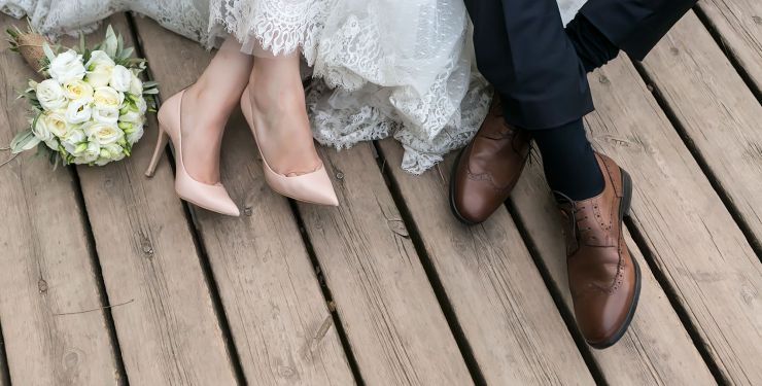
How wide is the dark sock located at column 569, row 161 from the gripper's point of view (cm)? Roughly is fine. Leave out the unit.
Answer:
8
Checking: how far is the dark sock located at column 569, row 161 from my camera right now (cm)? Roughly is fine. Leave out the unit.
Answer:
146
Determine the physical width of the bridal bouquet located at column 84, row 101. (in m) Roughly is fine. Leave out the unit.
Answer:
0.18
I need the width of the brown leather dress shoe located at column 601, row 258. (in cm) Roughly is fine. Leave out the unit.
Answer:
9
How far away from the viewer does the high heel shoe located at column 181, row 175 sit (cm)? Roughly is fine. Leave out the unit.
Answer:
151
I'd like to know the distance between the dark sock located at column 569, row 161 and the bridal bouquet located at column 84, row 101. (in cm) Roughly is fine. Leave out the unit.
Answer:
68
